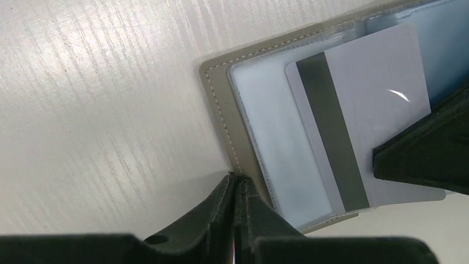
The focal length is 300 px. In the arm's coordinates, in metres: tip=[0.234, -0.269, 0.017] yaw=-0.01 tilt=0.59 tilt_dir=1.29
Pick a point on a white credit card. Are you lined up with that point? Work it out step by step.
White credit card: pixel (359, 92)
Going straight down, the gripper lands at: (235, 183)
Error right in the picture ≈ 0.056 m
Error up in the picture ≈ 0.045 m
Picture right, in the arm's axes = (cos(yaw), sin(yaw)) = (cos(-0.01), sin(-0.01)) = (1.000, -0.010)
Picture up, in the arm's axes = (-sin(yaw), cos(yaw)) = (0.010, 1.000)
Move = error right × picture right + error up × picture up = 0.056 × (1.000, -0.010) + 0.045 × (0.010, 1.000) = (0.056, 0.044) m
New position = tip + move = (0.234, -0.269) + (0.056, 0.044) = (0.290, -0.225) m
Distance to move = √(0.056² + 0.044²) = 0.071 m
Lined up (within 0.02 m)? 0.071 ≥ 0.02, so no
